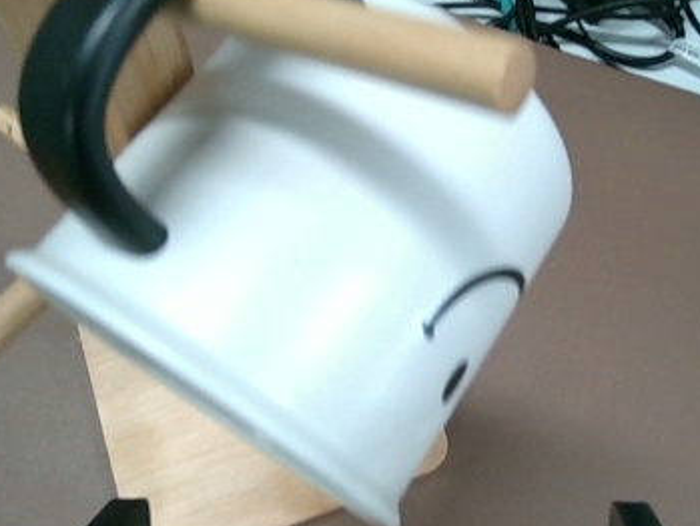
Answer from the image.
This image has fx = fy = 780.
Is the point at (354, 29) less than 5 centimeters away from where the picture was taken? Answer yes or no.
No

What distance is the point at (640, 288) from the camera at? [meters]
It's 0.434 meters away.

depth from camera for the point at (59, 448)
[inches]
It's roughly 16.1 inches from the lens.

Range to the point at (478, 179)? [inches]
About 5.6 inches.

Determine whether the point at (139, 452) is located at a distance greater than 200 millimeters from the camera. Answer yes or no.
Yes

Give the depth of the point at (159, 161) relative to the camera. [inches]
Estimated at 5.7 inches.

